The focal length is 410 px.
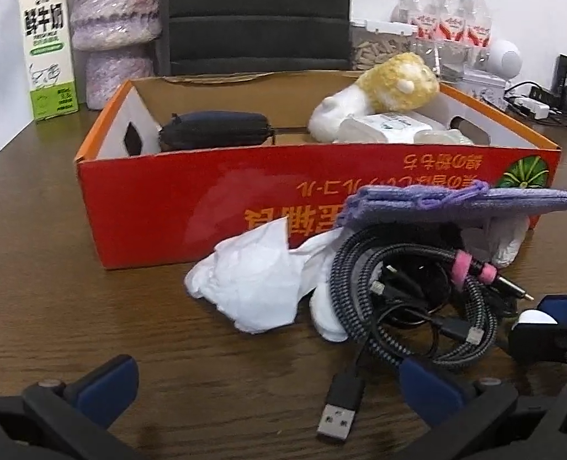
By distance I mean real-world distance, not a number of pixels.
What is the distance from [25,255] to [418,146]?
0.267 m

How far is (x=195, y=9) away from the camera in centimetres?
50.3

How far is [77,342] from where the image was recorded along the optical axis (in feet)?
0.610

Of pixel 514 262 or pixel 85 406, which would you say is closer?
pixel 85 406

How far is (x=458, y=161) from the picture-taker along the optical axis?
0.792 feet

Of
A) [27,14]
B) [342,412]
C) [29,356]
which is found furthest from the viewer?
[27,14]

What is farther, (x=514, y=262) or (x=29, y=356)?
(x=514, y=262)

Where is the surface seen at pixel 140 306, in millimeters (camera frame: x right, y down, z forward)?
(-78, 41, 212)

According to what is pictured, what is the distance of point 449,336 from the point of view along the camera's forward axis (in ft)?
0.603

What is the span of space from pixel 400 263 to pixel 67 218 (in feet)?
0.799

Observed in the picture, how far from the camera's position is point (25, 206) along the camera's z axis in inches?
12.17

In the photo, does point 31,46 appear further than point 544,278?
Yes

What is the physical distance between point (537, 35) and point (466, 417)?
0.938 m

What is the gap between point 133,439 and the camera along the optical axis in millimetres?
144

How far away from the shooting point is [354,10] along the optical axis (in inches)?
25.32

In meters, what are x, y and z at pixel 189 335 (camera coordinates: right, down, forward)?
(-0.047, 0.052, 0.196)

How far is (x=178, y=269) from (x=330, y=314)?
0.098 meters

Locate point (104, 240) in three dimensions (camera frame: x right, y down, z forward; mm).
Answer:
(-102, 5, 221)

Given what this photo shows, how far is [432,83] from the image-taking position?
354mm

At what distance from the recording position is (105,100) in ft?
1.780

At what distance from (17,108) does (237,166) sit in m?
0.631

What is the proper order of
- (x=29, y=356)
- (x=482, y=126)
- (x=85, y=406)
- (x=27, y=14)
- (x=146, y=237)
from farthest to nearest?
(x=27, y=14), (x=482, y=126), (x=146, y=237), (x=29, y=356), (x=85, y=406)

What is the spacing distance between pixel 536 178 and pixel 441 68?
41.5 cm
